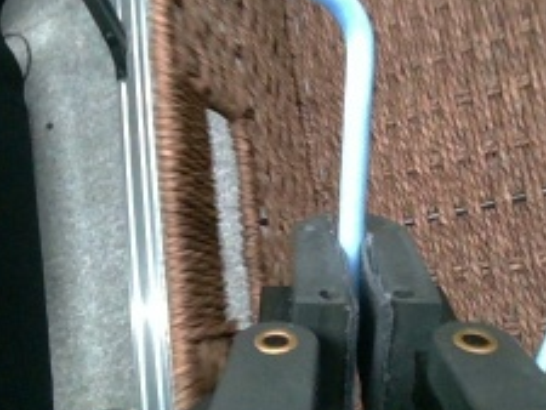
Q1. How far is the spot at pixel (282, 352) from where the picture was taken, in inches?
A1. 2.7 inches

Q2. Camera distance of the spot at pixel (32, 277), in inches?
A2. 45.2 inches

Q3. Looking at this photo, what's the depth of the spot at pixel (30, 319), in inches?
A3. 44.0 inches

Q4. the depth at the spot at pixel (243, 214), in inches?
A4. 7.7 inches

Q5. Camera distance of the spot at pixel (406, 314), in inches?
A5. 2.9 inches

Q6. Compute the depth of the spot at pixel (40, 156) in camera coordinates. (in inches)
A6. 49.3 inches

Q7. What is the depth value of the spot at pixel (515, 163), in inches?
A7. 8.8 inches

